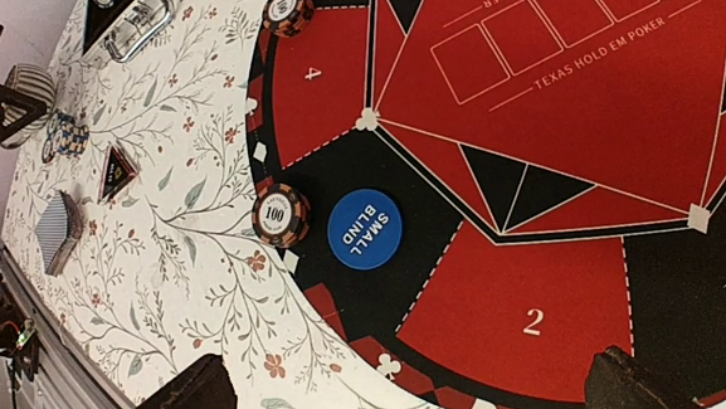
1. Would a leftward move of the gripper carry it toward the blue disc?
Yep.
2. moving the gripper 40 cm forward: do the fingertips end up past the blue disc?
Yep.
